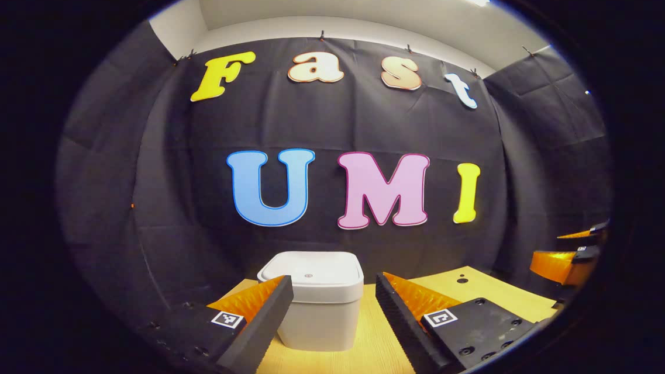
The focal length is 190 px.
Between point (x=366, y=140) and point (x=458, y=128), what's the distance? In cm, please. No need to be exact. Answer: 46 centimetres
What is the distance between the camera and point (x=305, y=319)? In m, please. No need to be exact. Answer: 0.28 metres
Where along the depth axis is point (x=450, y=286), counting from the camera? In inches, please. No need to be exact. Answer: 23 inches
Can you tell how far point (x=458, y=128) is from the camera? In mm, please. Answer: 667 millimetres
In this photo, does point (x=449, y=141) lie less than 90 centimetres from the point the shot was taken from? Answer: Yes
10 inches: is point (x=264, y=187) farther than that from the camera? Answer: Yes
